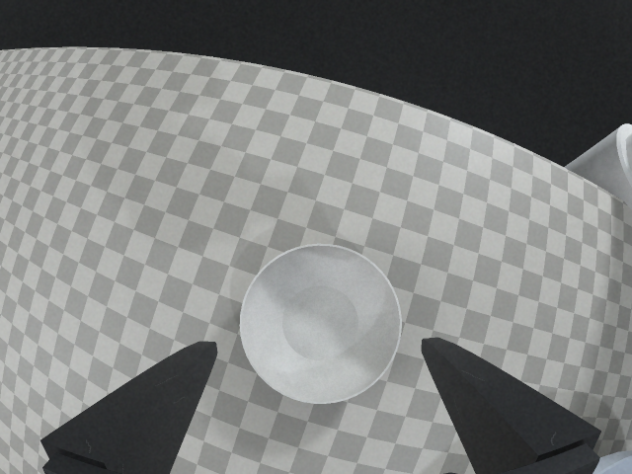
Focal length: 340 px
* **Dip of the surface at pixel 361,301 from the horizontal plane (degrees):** 28
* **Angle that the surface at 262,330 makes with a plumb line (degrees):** 52
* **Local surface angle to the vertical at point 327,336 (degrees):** 90
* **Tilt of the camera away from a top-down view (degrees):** 14
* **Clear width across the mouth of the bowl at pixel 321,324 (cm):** 8
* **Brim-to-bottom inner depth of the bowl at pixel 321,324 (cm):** 2
